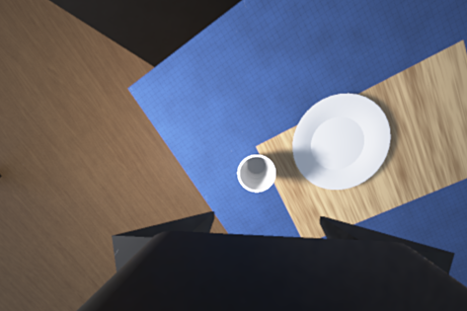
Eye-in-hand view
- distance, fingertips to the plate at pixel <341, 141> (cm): 33.8
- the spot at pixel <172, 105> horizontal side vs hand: left
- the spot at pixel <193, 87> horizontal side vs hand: left
